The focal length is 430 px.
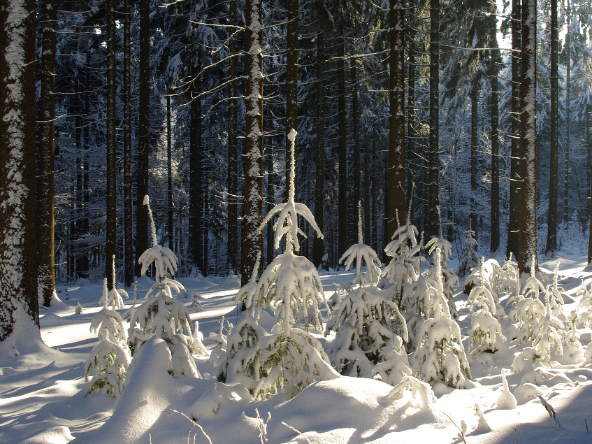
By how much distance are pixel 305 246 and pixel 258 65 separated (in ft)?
79.5

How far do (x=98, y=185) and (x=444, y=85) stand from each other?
21.6 metres

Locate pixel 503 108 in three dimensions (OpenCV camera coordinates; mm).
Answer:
(15906, -8724, 32389)

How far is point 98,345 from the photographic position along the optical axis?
528 centimetres

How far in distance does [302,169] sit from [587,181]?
28995mm

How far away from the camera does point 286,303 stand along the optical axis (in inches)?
158

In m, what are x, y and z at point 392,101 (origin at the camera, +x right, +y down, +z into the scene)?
(2.30, -2.86, 10.18)

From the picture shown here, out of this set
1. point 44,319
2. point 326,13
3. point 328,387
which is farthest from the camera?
point 326,13

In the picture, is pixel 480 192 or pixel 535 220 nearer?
pixel 535 220

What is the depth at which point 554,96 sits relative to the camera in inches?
786

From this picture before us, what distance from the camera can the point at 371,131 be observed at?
87.6 feet

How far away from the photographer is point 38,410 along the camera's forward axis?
5.14m

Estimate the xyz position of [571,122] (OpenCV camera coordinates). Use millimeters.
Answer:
(25212, -9083, 38428)

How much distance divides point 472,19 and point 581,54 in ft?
59.6

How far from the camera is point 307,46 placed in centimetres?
2219

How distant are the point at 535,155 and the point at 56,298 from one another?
13404 millimetres

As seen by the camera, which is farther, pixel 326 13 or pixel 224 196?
pixel 224 196

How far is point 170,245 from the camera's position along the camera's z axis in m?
28.1

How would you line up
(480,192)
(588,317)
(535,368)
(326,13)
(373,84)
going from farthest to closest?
(480,192), (373,84), (326,13), (588,317), (535,368)

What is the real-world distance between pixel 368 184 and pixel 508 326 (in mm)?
18509

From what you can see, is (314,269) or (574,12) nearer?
(314,269)

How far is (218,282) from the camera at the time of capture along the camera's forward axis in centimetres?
1794

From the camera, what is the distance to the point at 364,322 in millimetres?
5306
